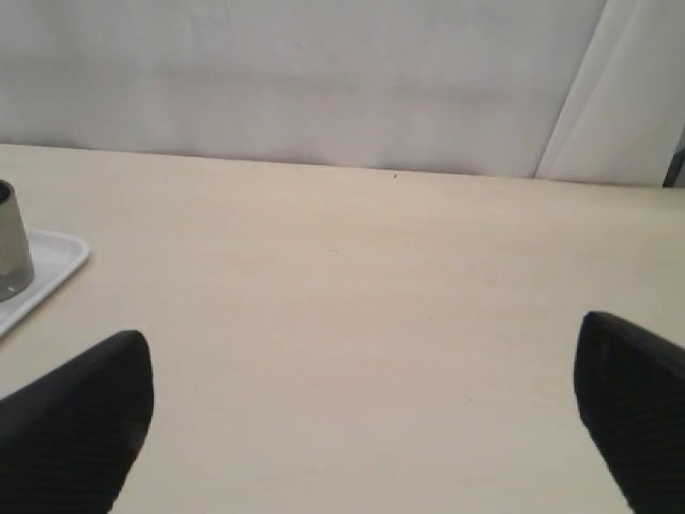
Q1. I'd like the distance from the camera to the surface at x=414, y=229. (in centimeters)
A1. Approx. 58.0 centimeters.

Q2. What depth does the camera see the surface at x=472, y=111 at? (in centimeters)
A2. Approx. 67.5 centimeters.

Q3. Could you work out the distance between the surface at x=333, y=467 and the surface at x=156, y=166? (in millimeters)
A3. Approx. 470 millimeters.

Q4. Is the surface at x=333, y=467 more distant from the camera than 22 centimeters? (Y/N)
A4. Y.

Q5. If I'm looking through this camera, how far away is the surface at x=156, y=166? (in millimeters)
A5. Approx. 662 millimeters.

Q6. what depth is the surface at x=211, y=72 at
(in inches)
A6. Approx. 25.5 inches.

